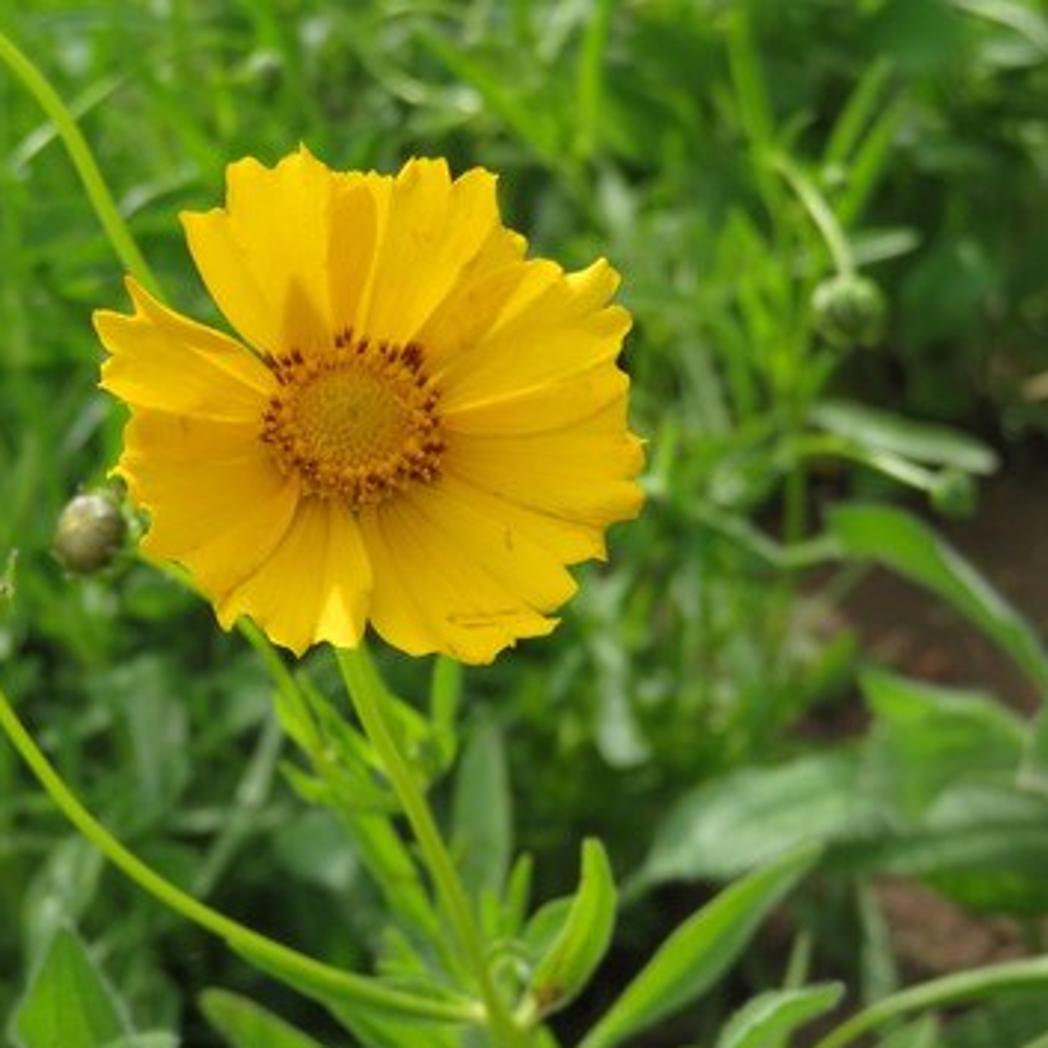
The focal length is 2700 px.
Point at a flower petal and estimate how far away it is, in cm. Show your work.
Pixel: (277, 250)
Opposite edges: (262, 351), (295, 152)
Apparent span = sqrt((295 - 262)^2 + (351 - 152)^2) = 202 px
Physical span: about 1.8 cm
Distance = focal length * physical span / apparent span = 2700 * 1.8 / 202 = 24.1 cm
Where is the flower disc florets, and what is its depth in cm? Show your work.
Pixel: (354, 420)
Opposite edges: (271, 399), (440, 440)
Apparent span = sqrt((440 - 271)^2 + (440 - 399)^2) = 174 px
Physical span: about 1.6 cm
Distance = focal length * physical span / apparent span = 2700 * 1.6 / 174 = 24.8 cm
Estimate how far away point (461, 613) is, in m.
0.235
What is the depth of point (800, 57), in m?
0.441
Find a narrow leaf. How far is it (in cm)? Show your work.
Pixel: (761, 817)
Opposite edges: (645, 862), (859, 785)
Apparent span = sqrt((859 - 645)^2 + (862 - 785)^2) = 227 px
Physical span: about 2.9 cm
Distance = focal length * physical span / apparent span = 2700 * 2.9 / 227 = 34.5 cm
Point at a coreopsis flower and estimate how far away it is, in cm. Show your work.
Pixel: (375, 411)
Opposite edges: (132, 292), (624, 518)
Apparent span = sqrt((624 - 132)^2 + (518 - 292)^2) = 541 px
Physical span: about 4.8 cm
Distance = focal length * physical span / apparent span = 2700 * 4.8 / 541 = 24.0 cm
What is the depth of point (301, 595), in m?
0.237
